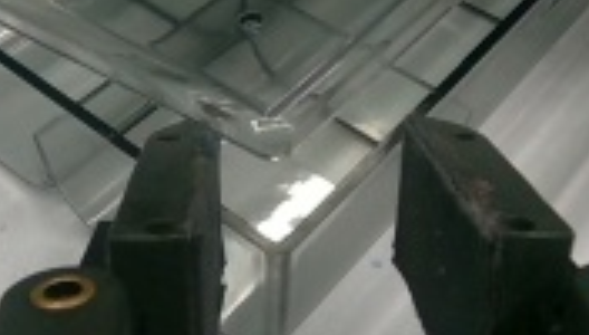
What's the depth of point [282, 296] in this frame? 11.4 centimetres
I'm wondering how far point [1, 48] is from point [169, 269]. 6.9 centimetres
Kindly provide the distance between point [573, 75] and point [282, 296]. 11.7 centimetres
